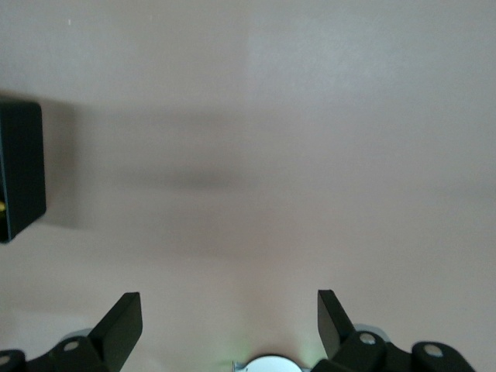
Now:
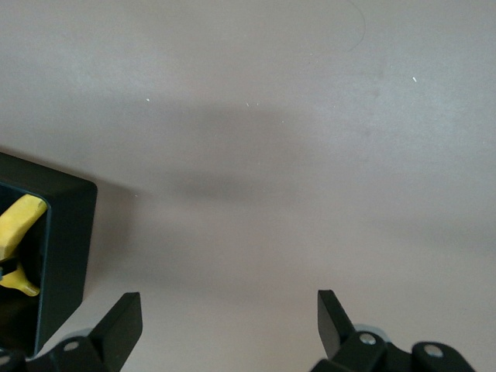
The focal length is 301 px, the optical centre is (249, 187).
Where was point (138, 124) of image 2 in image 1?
[66, 44]
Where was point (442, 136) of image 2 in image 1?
[302, 25]
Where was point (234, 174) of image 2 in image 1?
[151, 77]
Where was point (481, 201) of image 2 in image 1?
[338, 74]
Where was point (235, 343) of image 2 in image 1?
[177, 223]
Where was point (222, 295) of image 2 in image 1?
[159, 183]
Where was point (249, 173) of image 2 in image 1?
[162, 74]
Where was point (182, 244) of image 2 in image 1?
[120, 144]
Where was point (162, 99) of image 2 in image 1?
[82, 19]
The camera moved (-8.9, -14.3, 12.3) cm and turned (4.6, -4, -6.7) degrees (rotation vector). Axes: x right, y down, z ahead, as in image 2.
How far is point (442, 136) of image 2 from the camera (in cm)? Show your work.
In image 1: (302, 25)
Lens distortion: small
With the camera's turn undone = (302, 25) rotated by (-4.6, 4, 6.7) degrees = (338, 61)
Disparity in x = 338 - 442 = -104 px
Pixels from centre = 338 - 249 = 89 px
Depth = (focal length × move right - pixels from centre × move ahead) / disparity = (301 × (-8.9) - 89 × 12.3) / (-104) = (-2678.9 - 1094.7) / (-104) = -3773.6 / (-104) = 36.3 cm
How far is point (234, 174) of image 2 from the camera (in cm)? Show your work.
In image 1: (151, 77)
Lens distortion: small
With the camera's turn undone = (151, 77) rotated by (-4.6, 4, 6.7) degrees = (187, 96)
Disparity in y = 96 - 174 = -78 px
Pixels from centre = 96 - 187 = -91 px
Depth = (focal length × move down - pixels from centre × move ahead) / disparity = (301 × (-14.3) - (-91) × 12.3) / (-78) = (-4304.3 - (-1119.3)) / (-78) = -3185 / (-78) = 40.8 cm
